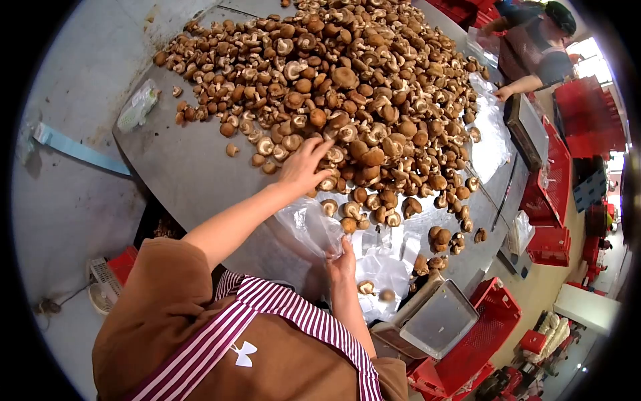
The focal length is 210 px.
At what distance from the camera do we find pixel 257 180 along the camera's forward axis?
0.582m

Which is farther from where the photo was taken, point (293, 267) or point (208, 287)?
point (293, 267)

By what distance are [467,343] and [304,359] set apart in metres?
1.220

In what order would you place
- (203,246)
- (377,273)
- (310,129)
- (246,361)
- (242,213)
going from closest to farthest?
(246,361) < (203,246) < (242,213) < (310,129) < (377,273)

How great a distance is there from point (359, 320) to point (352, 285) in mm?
93

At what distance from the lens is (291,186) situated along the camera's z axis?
419mm

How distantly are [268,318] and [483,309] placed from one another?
136.4 centimetres

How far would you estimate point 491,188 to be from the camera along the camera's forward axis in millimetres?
658

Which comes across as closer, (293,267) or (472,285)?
(293,267)

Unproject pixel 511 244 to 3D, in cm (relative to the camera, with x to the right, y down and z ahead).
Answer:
(187.8, 45.1, 138.8)

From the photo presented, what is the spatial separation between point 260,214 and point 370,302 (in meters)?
0.457

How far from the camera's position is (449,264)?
2.094 ft

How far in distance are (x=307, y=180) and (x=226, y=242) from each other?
0.211 meters

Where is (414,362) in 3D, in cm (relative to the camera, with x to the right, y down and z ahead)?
(40.6, 74.4, 64.9)

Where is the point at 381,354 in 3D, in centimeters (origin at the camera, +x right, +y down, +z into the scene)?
(23.0, 63.0, 63.7)

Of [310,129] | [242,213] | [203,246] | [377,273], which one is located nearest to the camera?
[203,246]

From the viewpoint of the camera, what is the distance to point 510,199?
0.660 metres

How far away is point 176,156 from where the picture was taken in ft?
1.819

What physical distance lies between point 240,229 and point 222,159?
0.301 metres

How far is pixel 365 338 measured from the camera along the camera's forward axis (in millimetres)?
393

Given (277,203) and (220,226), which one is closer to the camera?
(220,226)

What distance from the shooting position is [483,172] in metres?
0.642

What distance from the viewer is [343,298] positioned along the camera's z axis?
1.483 ft
